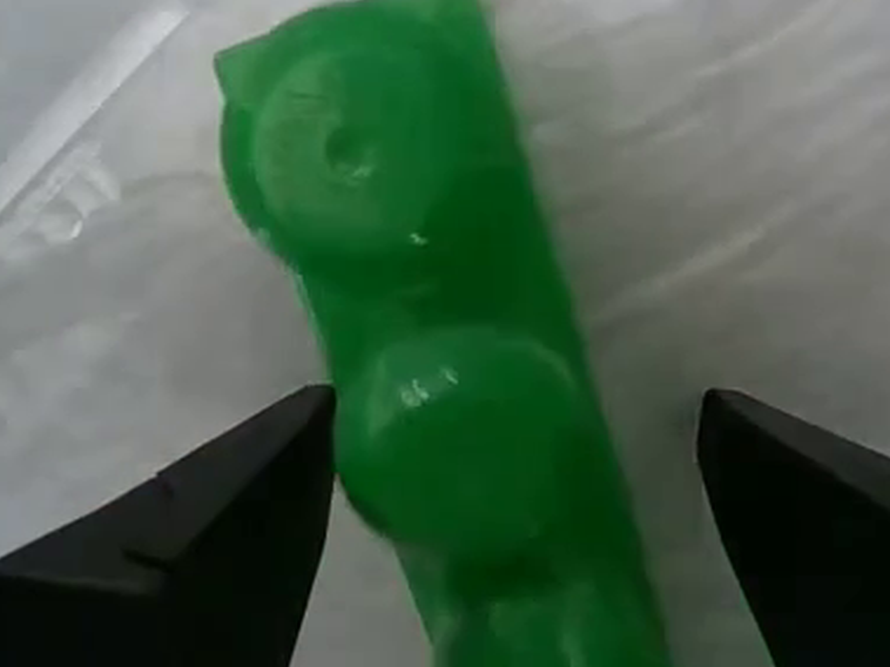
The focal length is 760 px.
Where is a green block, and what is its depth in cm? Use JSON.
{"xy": [421, 308], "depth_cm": 8.9}
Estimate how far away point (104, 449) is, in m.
0.120
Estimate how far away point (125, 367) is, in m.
0.117
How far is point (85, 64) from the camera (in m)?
0.106
